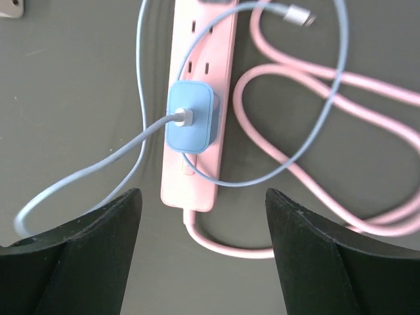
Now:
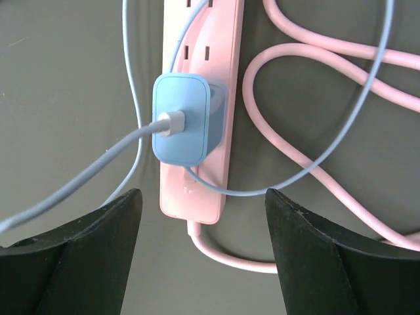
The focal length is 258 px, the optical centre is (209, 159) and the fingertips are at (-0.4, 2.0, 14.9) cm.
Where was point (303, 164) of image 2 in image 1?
[281, 161]
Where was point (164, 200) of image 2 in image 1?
[164, 190]
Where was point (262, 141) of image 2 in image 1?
[248, 143]
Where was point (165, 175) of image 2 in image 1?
[167, 168]
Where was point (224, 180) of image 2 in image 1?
[217, 173]
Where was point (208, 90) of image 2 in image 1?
[211, 93]
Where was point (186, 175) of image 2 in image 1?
[186, 167]
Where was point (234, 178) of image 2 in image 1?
[224, 172]
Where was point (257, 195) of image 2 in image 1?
[245, 186]
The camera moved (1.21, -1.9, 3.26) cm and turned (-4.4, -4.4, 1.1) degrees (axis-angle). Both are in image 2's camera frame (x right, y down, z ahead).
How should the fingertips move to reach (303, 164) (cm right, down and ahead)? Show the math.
Same point in image 1: (281, 161)
Lens distortion: small
Corrected for the turn = (281, 161) rotated by (4.4, 4.4, -1.1) degrees = (303, 139)
Disparity in y = 139 - 164 = -25 px
Pixels from centre = 139 - 159 = -20 px
Depth = (focal length · move down - pixels from centre · move ahead) / disparity = (258 · (-1.9) - (-20) · 3.26) / (-25) = (-490.2 - (-65.2)) / (-25) = -425 / (-25) = 17.0 cm
Right of the camera = (x - centre x) · depth / focal length = (303 - 209) · 17.0 / 258 = 6.2 cm
Down from the camera = (y - centre y) · depth / focal length = (164 - 159) · 17.0 / 258 = 0.3 cm
Offset = (right, down, depth) - fingertips = (6.2, 0.3, 17.0) - (-0.4, 2.0, 14.9) = (6.6, -1.7, 2.1) cm
Is that point where the fingertips would close? no
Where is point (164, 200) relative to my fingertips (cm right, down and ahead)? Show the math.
Same point in image 1: (164, 190)
Lens distortion: small
Corrected for the turn = (164, 190) rotated by (4.4, 4.4, -1.1) degrees = (185, 170)
Disparity in y = 170 - 200 = -30 px
Pixels from centre = 170 - 159 = 11 px
Depth = (focal length · move down - pixels from centre · move ahead) / disparity = (258 · (-1.9) - 11 · 3.26) / (-30) = (-490.2 - 35.86) / (-30) = -526.06 / (-30) = 17.5 cm
Right of the camera = (x - centre x) · depth / focal length = (164 - 209) · 17.5 / 258 = -3.1 cm
Down from the camera = (y - centre y) · depth / focal length = (200 - 159) · 17.5 / 258 = 2.8 cm
Offset = (right, down, depth) - fingertips = (-3.1, 2.8, 17.5) - (-0.4, 2.0, 14.9) = (-2.7, 0.8, 2.6) cm
Is that point where the fingertips would close? no
